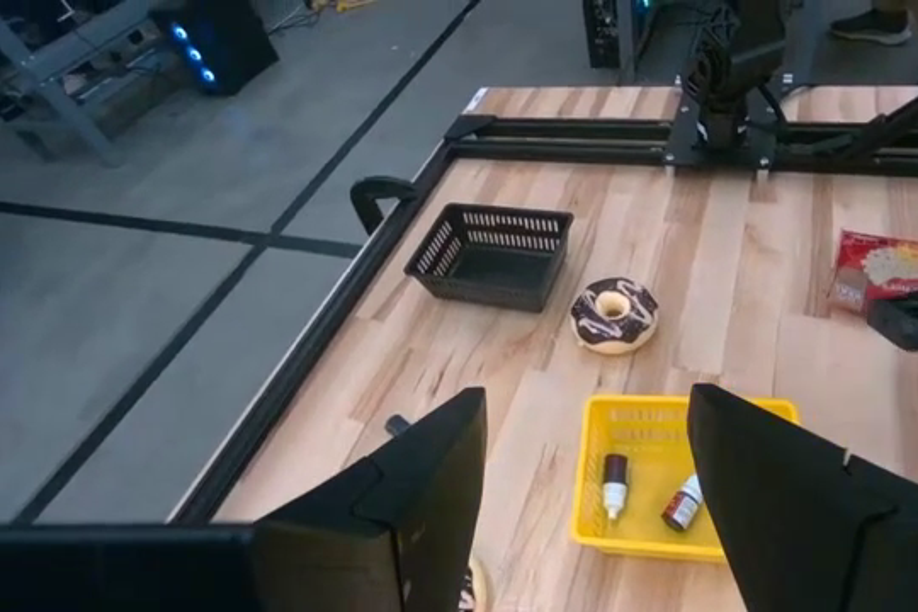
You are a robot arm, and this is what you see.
(1) Does the distance from the fingertips to the small bottle located at 614,490, in a straight line, come to more than 50cm? Reply YES or NO.
Solution: NO
(2) Considering only the vertical axis of the image, is the yellow basket located at 633,424 down or up from the chocolate donut located at 614,308?
Solution: Down
(3) Should the gripper move to the right or to the left in order to line up with the chocolate donut located at 614,308?
Solution: Right
(4) Left or right: which lateral move takes the gripper away from the yellow basket located at 633,424?
Solution: Left
(5) After the gripper moves 90cm in its pointing direction, are the fingertips beyond the point level with the chocolate donut located at 614,308? Reply YES or NO.
Solution: YES
